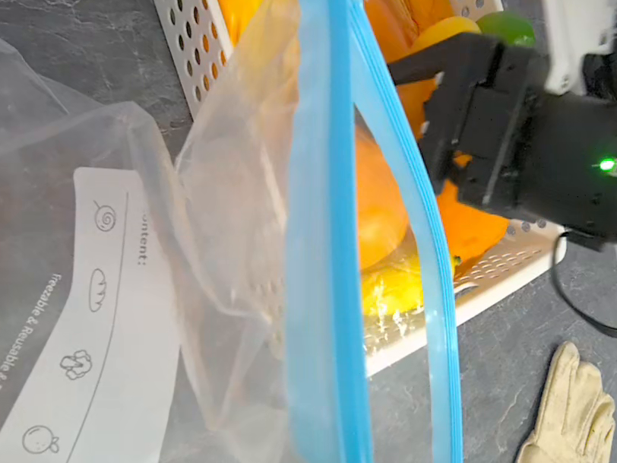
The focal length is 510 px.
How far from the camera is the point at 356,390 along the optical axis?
0.093 metres

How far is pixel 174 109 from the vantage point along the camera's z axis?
1.120 ft

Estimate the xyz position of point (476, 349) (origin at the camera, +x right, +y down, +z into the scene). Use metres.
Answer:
(0.155, 0.101, 0.445)

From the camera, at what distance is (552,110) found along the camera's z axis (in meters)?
0.195

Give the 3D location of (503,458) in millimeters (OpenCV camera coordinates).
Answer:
(180, 195, 438)

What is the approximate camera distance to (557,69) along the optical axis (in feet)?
0.688

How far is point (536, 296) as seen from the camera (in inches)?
19.83

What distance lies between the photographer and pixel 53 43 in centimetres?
31.4

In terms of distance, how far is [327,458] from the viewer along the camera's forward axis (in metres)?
0.094

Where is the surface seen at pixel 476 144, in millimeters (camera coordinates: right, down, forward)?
(70, -33, 205)

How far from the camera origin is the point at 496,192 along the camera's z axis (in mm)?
209

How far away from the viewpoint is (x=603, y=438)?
508mm
